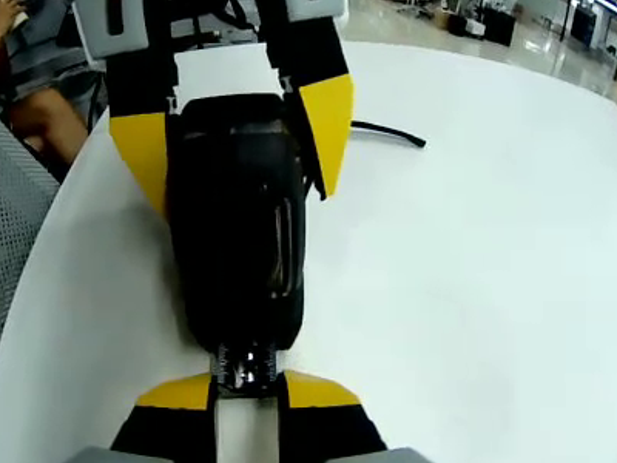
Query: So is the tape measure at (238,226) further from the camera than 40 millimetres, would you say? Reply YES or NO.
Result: YES
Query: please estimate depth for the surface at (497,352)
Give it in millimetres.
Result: roughly 139 millimetres
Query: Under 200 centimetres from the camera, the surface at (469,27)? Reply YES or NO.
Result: NO
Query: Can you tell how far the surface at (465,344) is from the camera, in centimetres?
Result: roughly 14.2 centimetres
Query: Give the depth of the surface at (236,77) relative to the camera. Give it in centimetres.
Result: roughly 31.4 centimetres
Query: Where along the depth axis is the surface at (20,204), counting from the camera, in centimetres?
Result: roughly 16.4 centimetres
